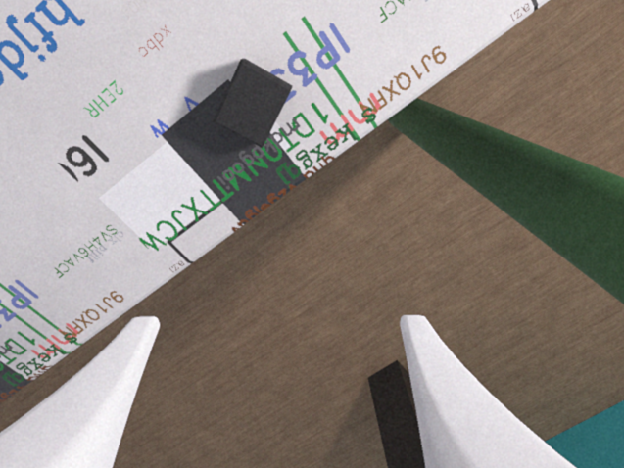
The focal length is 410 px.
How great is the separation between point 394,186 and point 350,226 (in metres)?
0.174

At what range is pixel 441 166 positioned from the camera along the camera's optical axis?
45.55 inches

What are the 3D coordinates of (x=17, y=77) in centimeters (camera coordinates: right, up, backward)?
(-12.6, 6.7, -18.1)

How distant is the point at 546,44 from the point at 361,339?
1014 millimetres

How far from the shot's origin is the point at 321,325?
1.363 meters

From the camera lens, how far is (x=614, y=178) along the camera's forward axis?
357 mm

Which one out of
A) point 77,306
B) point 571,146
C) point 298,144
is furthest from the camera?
point 571,146

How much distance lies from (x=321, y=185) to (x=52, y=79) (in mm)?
998

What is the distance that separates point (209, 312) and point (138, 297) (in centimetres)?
114.4

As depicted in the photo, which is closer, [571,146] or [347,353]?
[571,146]

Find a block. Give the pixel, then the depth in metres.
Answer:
(252,103), 0.171 metres

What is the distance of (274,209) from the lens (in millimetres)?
1191

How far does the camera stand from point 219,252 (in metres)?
1.240

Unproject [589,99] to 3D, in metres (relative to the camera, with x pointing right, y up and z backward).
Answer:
(0.756, 0.367, -1.094)

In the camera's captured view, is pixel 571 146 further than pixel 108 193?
Yes

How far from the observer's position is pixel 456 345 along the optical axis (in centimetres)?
142.0

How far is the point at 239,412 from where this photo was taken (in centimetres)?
150.5

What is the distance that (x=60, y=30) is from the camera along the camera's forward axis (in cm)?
17.4
